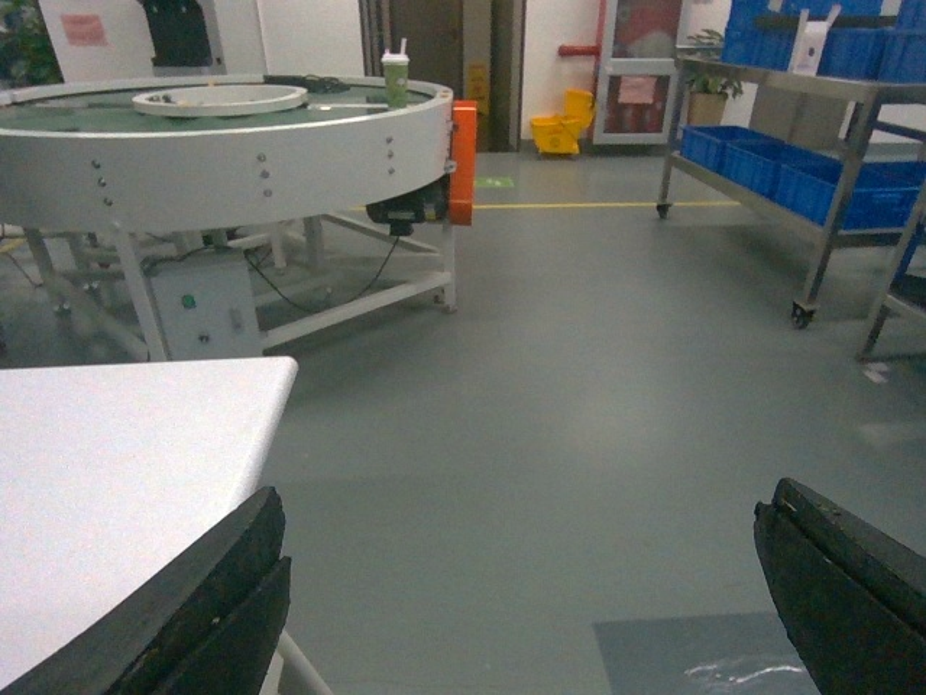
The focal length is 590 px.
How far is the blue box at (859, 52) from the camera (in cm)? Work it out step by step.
True size ≈ 23.3 cm
Edges: (825, 48), (881, 55)
Size in pixels = √((881 − 825)² + (55 − 48)²) = 56 px
Distance from the camera = focal length × true size / size in pixels = 590 × 23.3 / 56 = 245.5 cm
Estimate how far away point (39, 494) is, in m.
0.467
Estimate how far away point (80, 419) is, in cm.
55.2
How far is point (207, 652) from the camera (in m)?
0.077
